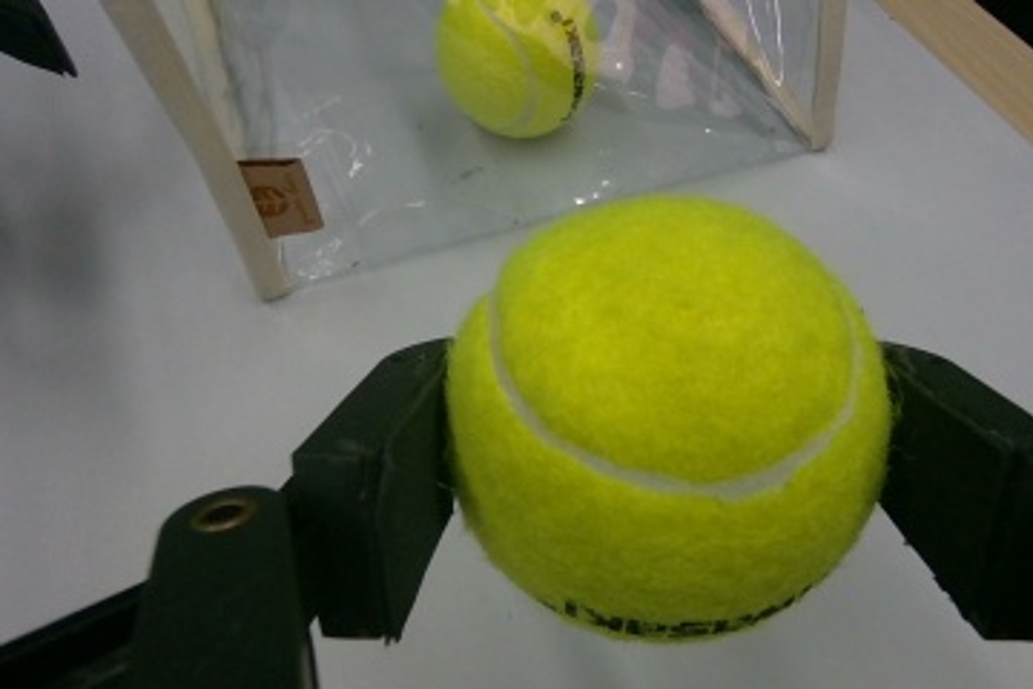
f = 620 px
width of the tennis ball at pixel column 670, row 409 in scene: 0.048 m.
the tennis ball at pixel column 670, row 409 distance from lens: 0.055 m.
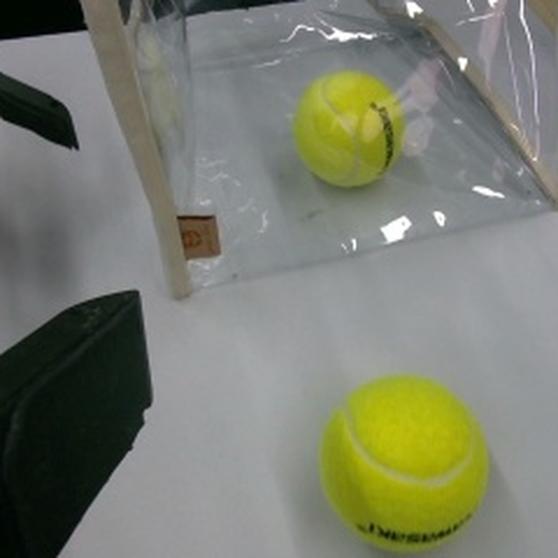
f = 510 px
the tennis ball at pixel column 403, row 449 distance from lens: 0.175 m.
